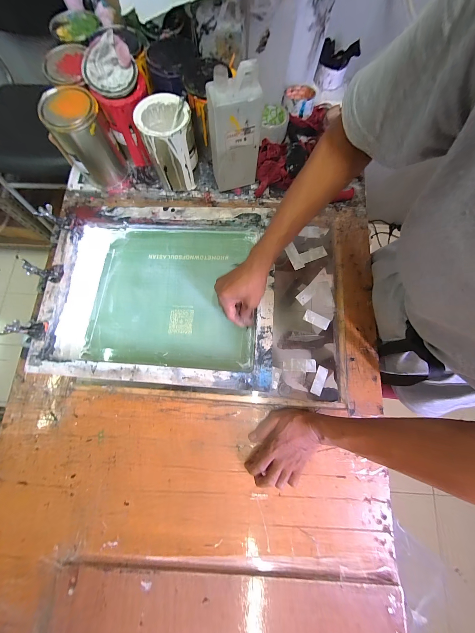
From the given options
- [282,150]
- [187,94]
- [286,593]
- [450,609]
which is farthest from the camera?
[450,609]

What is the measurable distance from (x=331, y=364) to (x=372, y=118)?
107.3 cm

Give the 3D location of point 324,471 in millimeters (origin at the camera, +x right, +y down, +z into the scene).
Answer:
(166, 295, 432)

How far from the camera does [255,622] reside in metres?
0.372

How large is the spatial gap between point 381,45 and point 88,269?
3.351 feet

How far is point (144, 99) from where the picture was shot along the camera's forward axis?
441 millimetres

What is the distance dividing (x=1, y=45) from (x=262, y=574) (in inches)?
57.46

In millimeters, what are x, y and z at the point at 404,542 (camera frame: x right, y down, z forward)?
(449, 610, 612)

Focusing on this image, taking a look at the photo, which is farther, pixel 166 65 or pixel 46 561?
pixel 166 65

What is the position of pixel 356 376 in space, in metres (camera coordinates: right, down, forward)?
(0.250, 0.125, 0.478)

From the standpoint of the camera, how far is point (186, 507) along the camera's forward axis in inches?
16.43

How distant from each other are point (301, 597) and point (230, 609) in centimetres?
12.1

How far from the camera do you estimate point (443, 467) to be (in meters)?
0.251

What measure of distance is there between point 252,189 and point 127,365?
49.9cm

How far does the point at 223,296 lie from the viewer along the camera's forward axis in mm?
379

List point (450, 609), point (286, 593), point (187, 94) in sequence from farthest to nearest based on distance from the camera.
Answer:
point (450, 609), point (187, 94), point (286, 593)

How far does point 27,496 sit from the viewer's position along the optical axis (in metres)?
0.412

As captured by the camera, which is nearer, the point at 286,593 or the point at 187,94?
the point at 286,593

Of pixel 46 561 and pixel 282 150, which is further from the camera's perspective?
pixel 282 150

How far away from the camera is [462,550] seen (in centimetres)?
105.5

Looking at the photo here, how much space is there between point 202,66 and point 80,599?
3.260ft

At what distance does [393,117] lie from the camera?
248mm

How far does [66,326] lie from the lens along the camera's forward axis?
486mm
